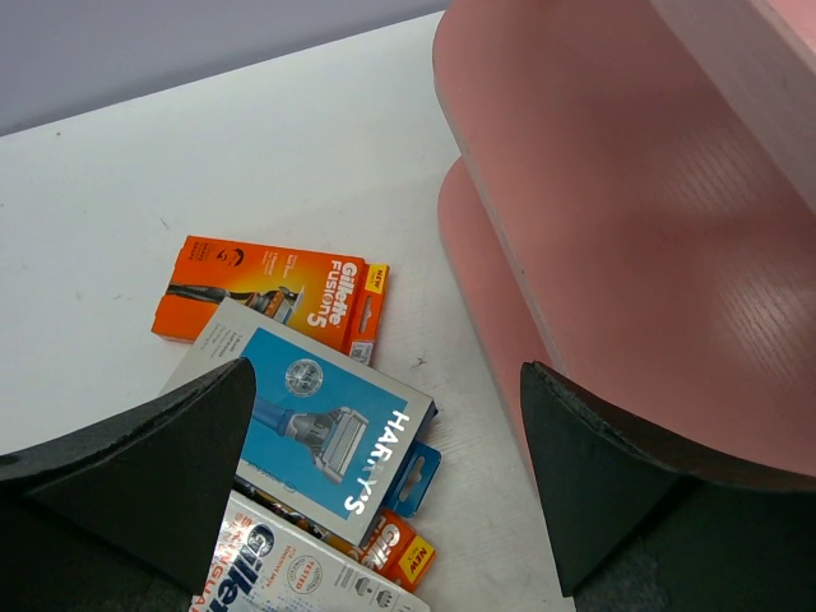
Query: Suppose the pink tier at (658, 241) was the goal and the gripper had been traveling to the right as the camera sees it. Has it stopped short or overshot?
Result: Stopped short
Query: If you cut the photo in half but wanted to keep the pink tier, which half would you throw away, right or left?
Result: Left
